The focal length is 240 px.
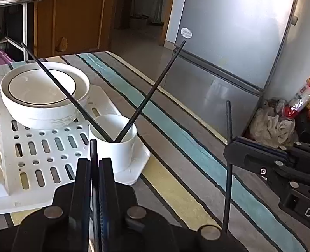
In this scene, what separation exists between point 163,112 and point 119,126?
0.186 m

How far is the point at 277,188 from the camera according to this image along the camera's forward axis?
144mm

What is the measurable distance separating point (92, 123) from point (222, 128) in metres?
0.931

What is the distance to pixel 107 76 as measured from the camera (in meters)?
0.594

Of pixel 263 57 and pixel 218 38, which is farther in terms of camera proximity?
pixel 218 38

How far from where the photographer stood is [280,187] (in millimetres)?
141

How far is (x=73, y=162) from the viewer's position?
1.138 feet

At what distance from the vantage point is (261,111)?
1.216 metres

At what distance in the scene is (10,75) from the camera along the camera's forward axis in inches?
14.15

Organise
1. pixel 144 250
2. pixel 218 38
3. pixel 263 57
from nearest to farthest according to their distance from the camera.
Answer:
pixel 144 250, pixel 263 57, pixel 218 38

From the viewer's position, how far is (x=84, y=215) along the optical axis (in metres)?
0.079

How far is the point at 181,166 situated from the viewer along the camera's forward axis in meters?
0.413

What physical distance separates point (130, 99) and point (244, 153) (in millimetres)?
380

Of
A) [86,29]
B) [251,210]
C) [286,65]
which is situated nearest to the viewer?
[251,210]

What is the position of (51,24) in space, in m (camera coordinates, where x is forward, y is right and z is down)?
(1.436, -0.695, -0.706)

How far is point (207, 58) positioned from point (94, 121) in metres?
0.853

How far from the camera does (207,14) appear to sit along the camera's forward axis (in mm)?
968

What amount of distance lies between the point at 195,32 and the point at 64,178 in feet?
3.063

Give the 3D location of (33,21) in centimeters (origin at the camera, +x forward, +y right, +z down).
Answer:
(131.8, -77.6, -69.0)

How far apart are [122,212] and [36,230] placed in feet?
0.106

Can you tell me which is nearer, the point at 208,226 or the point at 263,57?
the point at 208,226

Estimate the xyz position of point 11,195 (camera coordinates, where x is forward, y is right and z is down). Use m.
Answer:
(0.265, -0.182, 0.097)

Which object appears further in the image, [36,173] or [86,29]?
[86,29]
